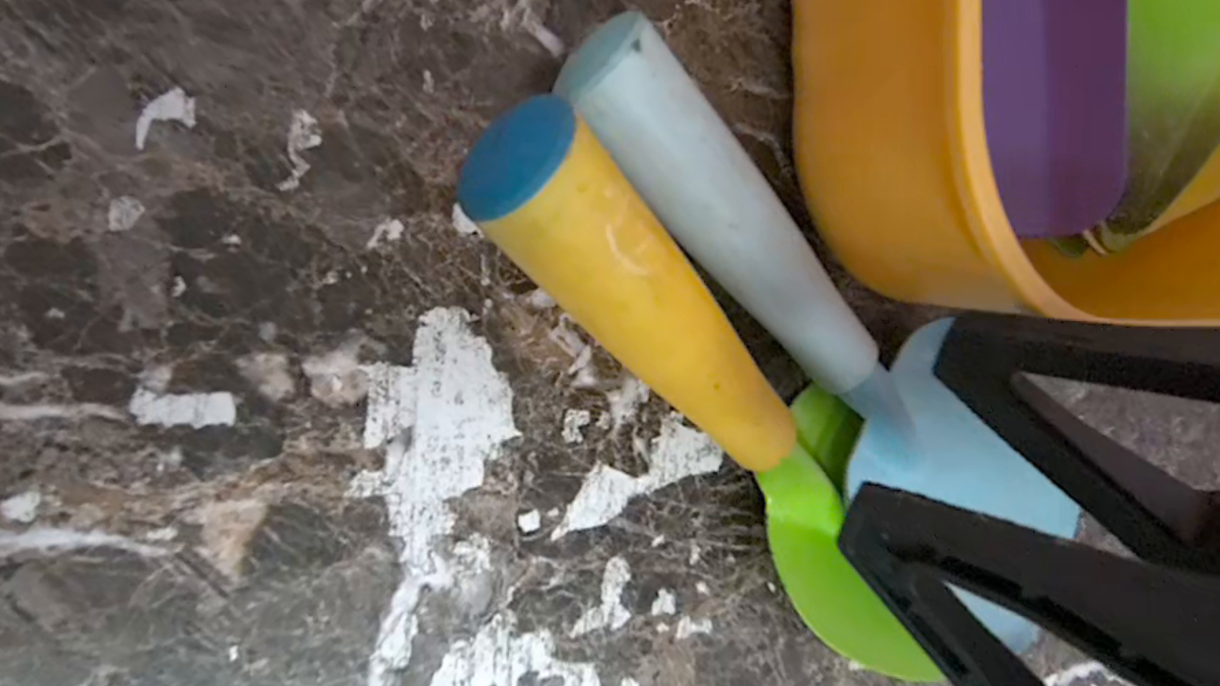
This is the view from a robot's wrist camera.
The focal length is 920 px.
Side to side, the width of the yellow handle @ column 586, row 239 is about 2.3 centimetres.
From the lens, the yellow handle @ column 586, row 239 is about 15.9 centimetres away.
